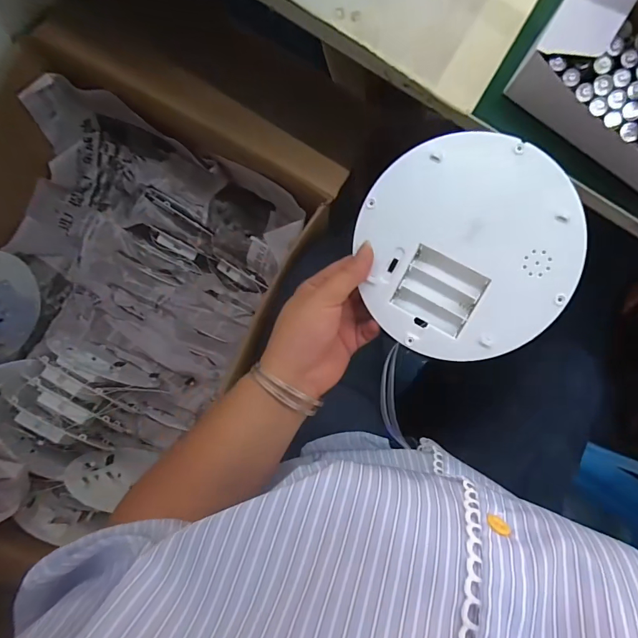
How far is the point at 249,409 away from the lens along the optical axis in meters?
0.297

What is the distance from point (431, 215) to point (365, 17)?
6.61 inches

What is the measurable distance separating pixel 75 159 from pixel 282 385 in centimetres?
50.3

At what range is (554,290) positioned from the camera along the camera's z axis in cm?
26.7

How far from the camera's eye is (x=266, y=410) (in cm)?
29.0

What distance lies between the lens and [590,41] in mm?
276

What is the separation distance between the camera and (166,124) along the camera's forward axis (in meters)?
0.535

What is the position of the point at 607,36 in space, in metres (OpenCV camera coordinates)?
(0.190, -0.183, 0.275)

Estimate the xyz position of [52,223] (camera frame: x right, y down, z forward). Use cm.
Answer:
(-36.4, -12.7, 61.3)

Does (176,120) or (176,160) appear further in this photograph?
(176,160)

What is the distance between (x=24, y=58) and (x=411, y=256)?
0.474 metres

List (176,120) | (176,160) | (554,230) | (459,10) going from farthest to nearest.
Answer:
(176,160) > (176,120) > (459,10) > (554,230)

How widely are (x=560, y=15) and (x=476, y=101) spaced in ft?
0.227

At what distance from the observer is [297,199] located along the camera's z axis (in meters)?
0.505

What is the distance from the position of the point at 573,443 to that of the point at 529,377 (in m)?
0.097

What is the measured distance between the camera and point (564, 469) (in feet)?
1.517

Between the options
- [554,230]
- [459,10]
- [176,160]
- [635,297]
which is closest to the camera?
[554,230]

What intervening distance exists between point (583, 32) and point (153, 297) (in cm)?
57.6

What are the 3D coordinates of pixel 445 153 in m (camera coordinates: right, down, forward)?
(0.087, -0.110, 0.285)

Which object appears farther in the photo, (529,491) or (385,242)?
(529,491)

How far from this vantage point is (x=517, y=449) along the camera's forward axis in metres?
0.467

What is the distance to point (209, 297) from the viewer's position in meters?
0.644

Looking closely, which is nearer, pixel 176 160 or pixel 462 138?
pixel 462 138
